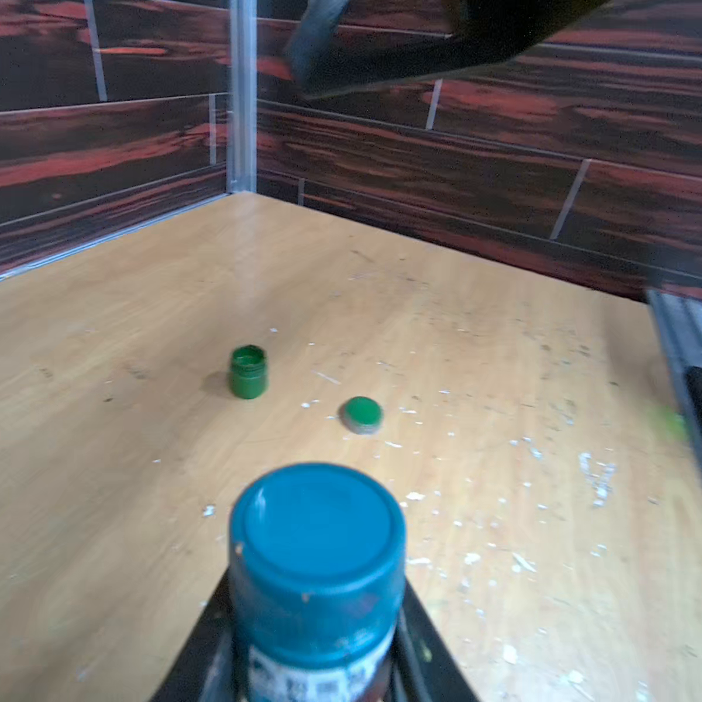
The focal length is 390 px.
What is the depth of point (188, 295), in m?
0.469
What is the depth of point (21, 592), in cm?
21.6
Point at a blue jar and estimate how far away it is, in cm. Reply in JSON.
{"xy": [317, 546], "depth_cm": 6.3}
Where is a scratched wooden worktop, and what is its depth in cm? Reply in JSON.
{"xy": [33, 454], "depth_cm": 28.3}
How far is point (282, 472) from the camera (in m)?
0.076
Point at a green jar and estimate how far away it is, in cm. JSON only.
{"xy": [250, 371], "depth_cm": 33.1}
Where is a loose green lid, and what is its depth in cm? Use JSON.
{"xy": [362, 416], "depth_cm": 32.7}
